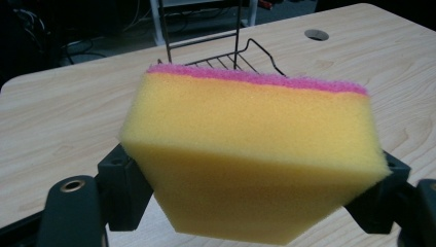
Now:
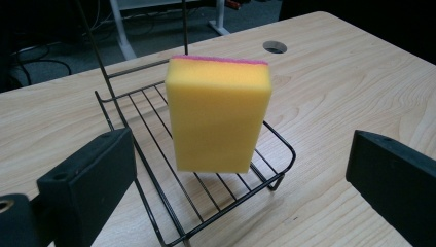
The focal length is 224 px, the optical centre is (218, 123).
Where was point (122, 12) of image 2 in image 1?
[160, 10]
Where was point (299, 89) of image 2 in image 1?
[342, 72]
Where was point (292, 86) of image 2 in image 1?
[335, 70]
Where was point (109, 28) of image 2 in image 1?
[146, 25]
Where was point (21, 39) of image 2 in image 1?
[69, 34]
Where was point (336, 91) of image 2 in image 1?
[381, 76]
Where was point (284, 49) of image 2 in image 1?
[326, 37]
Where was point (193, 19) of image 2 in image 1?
[225, 18]
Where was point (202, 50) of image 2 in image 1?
[245, 36]
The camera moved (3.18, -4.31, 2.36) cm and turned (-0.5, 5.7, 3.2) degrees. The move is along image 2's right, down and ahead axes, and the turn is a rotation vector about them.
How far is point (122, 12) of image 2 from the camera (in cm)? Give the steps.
In image 1: (160, 10)
Lens distortion: small
Corrected for the turn = (160, 10) rotated by (0.5, -5.7, -3.2) degrees = (129, 8)
Disparity in x = 129 − 122 = 7 px, too small to triangulate
Estimated depth ≈ 187.6 cm
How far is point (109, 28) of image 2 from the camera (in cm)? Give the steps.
In image 1: (146, 25)
Lens distortion: small
Corrected for the turn = (146, 25) rotated by (0.5, -5.7, -3.2) degrees = (114, 24)
Disparity in x = 114 − 109 = 5 px, too small to triangulate
Estimated depth ≈ 177.9 cm
